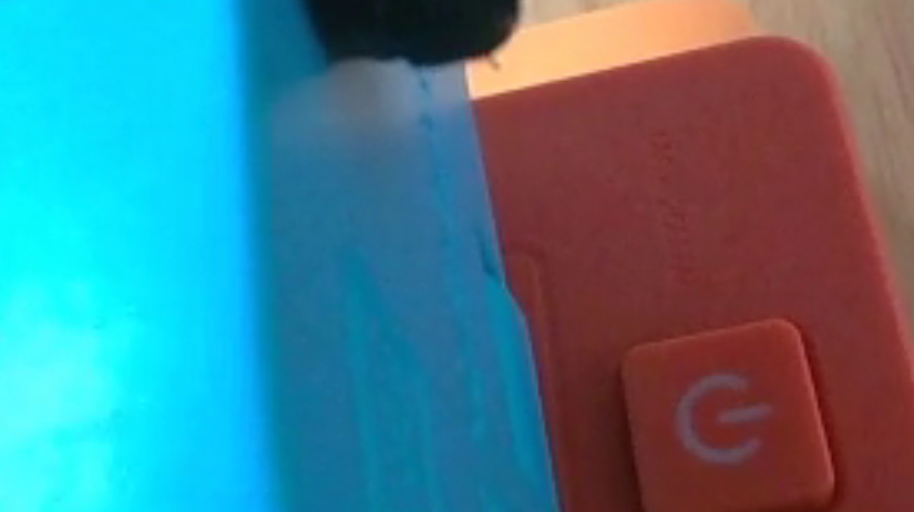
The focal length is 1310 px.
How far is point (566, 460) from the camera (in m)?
0.08
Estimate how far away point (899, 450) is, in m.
0.08
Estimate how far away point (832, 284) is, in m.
0.09
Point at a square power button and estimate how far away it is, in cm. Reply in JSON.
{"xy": [726, 430], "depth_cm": 8.1}
